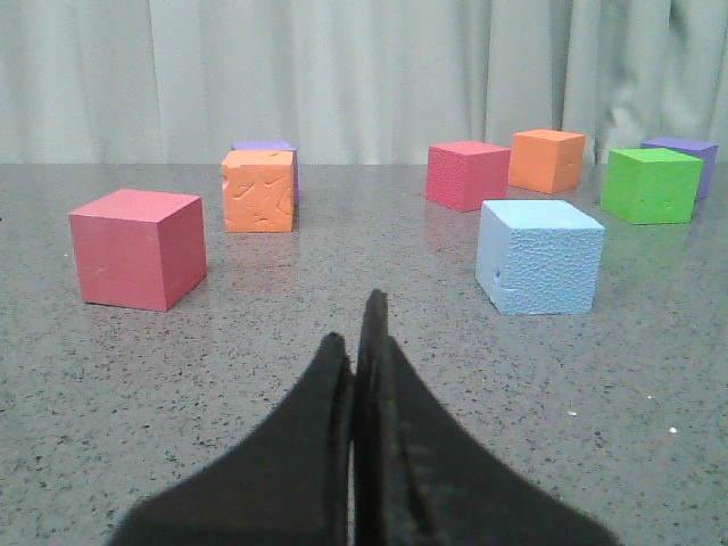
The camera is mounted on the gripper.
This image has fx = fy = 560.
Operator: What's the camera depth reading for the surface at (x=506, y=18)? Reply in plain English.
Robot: Looks like 715mm.
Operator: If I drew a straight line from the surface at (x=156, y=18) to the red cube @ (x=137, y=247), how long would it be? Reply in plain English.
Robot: Looks like 484mm.
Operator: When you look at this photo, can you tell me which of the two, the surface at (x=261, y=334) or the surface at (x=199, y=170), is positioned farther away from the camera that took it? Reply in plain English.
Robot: That's the surface at (x=199, y=170).
